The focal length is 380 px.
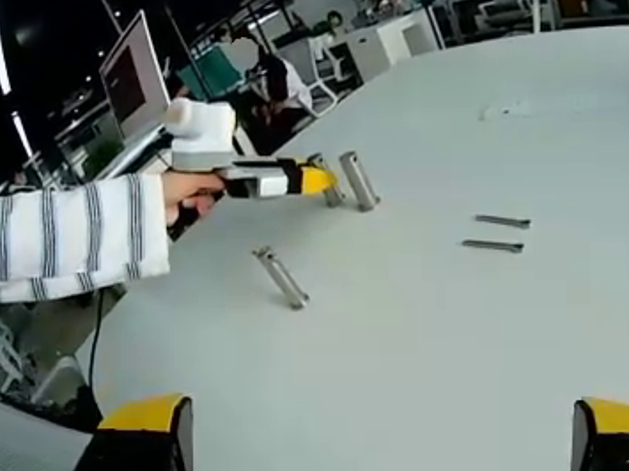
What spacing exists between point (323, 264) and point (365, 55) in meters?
3.483

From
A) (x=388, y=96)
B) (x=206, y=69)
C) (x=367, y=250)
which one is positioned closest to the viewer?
(x=367, y=250)

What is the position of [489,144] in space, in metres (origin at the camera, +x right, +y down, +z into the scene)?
(0.207, -0.111, 0.403)

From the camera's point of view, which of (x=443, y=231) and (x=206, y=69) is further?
(x=206, y=69)

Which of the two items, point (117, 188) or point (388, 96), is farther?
point (388, 96)

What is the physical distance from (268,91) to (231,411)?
7.861 ft

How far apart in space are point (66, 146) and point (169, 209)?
203.05 inches

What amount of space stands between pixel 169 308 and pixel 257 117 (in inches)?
88.79

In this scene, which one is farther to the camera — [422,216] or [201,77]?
[201,77]

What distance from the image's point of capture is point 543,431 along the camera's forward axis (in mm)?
145

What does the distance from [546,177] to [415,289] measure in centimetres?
17.3

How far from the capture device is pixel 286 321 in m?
0.324

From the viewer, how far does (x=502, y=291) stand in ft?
0.764

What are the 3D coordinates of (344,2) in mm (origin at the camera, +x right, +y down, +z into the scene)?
(365, -3705, 5128)

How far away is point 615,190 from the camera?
9.51 inches

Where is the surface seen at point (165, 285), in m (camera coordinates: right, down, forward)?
(-0.218, 0.072, 0.513)

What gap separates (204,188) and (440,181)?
0.251m

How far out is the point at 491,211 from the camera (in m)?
0.306

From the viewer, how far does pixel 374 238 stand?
0.359 meters

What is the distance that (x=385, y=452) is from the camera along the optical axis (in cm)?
18.3

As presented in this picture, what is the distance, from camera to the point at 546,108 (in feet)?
1.353

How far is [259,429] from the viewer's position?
0.238m

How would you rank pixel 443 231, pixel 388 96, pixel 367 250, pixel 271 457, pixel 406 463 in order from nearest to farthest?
pixel 406 463
pixel 271 457
pixel 443 231
pixel 367 250
pixel 388 96
